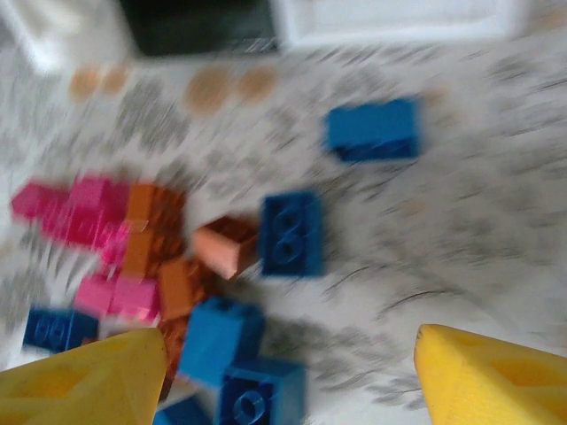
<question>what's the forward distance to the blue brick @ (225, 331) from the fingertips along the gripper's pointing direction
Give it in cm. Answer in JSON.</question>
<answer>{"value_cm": 6.9}</answer>
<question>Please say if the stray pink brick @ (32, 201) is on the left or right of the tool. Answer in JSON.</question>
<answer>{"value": "left"}</answer>
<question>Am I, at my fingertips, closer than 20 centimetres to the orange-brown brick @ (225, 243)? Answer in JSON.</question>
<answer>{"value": true}</answer>
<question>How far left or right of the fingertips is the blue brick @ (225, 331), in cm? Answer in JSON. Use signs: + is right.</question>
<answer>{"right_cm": -3.3}</answer>
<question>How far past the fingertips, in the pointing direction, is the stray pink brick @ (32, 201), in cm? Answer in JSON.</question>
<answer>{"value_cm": 17.9}</answer>
